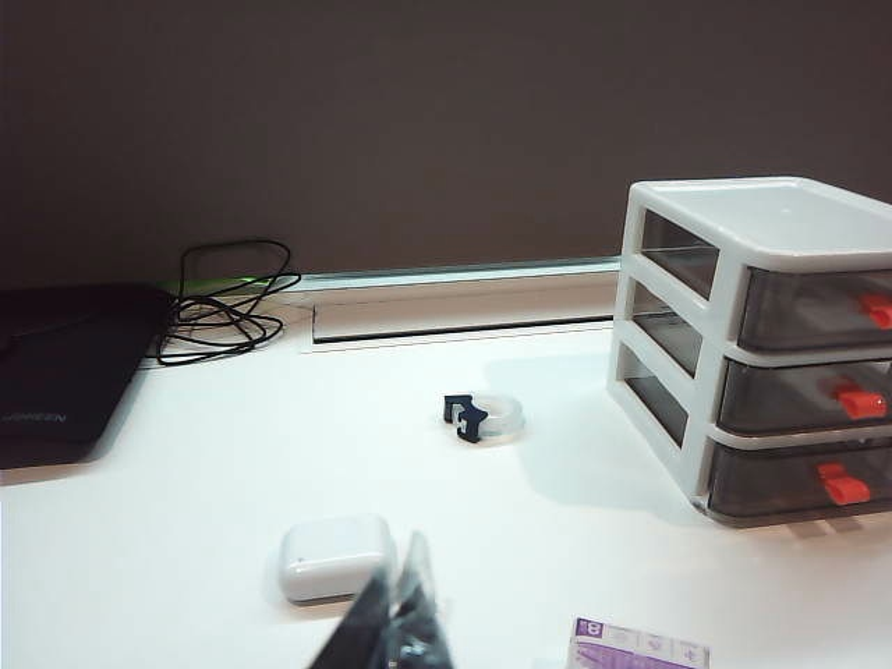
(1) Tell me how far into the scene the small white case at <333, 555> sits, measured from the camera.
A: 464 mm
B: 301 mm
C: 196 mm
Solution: B
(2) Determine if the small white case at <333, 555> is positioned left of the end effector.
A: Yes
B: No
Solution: A
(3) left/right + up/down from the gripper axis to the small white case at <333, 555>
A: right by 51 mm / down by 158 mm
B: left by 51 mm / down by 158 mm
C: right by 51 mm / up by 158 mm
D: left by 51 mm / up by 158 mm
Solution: B
